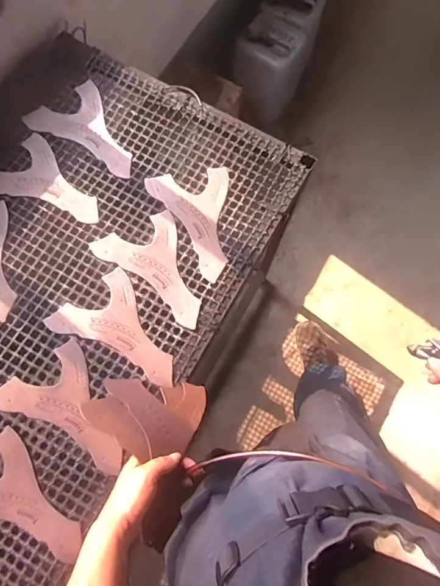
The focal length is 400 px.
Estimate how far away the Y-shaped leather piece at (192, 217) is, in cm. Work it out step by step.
Edge pixels: (212, 168), (212, 283)
Actual size ≈ 21.3 cm
Size in pixels = 283 - 168 = 115 px
Depth = focal length · actual size / size in pixels = 400 · 21.3 / 115 = 74.1 cm
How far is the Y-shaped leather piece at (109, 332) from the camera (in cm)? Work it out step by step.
Edge pixels: (102, 277), (172, 375)
Actual size ≈ 20.3 cm
Size in pixels = √((172 - 102)² + (375 - 277)²) = 120 px
Depth = focal length · actual size / size in pixels = 400 · 20.3 / 120 = 67.7 cm
